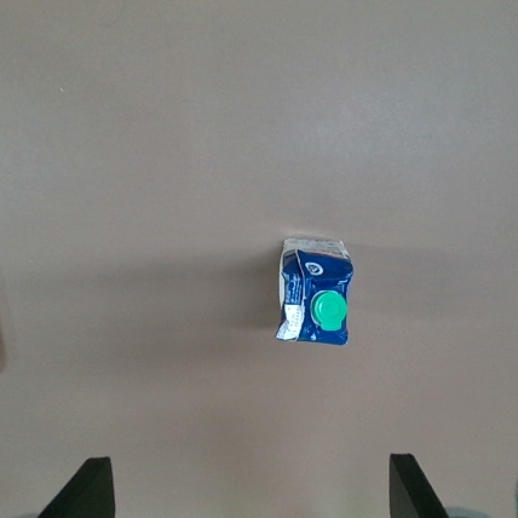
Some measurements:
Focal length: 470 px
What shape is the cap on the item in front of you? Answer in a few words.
Round, like a short cylinder.
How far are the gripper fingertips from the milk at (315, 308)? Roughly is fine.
26 cm.
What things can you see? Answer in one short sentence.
I can see a blue and white carton with a green cap on a plain greyish-beige surface, and two dark gripper fingers.
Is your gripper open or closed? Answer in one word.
Open
